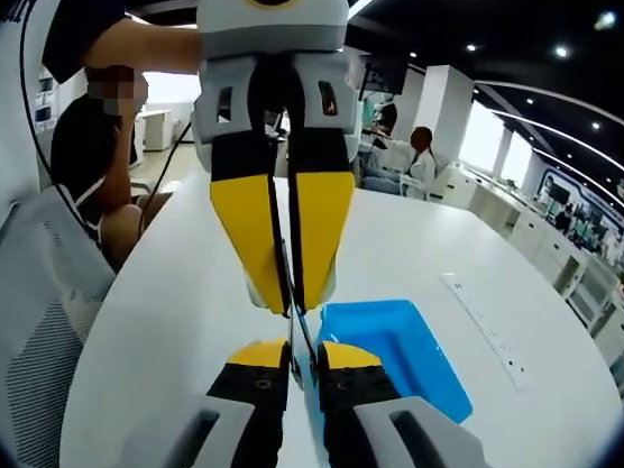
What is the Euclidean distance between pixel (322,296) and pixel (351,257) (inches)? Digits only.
14.1

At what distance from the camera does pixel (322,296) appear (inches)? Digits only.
3.0

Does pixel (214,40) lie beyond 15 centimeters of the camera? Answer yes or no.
No

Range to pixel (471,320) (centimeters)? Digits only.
32.8

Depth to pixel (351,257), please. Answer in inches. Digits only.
16.8

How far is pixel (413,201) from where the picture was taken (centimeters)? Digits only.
83.8

